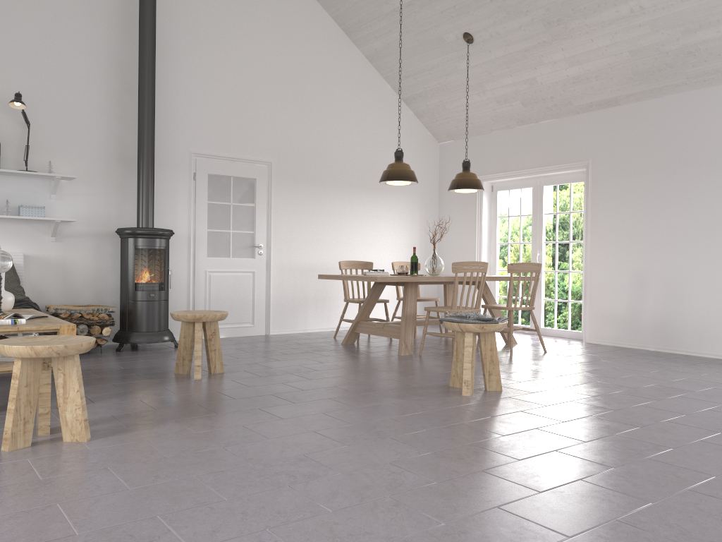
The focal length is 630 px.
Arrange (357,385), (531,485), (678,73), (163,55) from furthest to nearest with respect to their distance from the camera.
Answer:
(163,55), (678,73), (357,385), (531,485)

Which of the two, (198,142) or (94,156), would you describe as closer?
(94,156)

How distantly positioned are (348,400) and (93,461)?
1655 millimetres

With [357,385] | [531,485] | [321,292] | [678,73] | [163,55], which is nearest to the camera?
[531,485]

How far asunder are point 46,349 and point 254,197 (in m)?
4.75

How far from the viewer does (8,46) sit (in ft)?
19.1

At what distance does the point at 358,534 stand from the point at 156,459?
3.78 feet

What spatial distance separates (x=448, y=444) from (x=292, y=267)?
493 cm

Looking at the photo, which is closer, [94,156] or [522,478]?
[522,478]

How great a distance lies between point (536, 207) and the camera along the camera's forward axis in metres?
7.98

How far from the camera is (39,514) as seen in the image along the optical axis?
83.0 inches

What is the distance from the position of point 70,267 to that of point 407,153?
4.67m

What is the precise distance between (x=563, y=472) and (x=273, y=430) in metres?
1.43

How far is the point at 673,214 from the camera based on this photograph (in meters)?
6.38

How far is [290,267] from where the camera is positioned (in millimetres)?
7663

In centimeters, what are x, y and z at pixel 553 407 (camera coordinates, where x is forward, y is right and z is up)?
(382, 118, -83)

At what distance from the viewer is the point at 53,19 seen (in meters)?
6.04

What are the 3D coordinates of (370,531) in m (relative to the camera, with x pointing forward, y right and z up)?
(2.01, 0.03, -0.84)

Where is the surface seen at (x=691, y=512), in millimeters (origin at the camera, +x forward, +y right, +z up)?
(2203, 1164, -851)

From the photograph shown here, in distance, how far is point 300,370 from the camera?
5.04m

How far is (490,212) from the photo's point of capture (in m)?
8.59

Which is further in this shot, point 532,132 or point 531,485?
point 532,132

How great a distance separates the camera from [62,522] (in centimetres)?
205
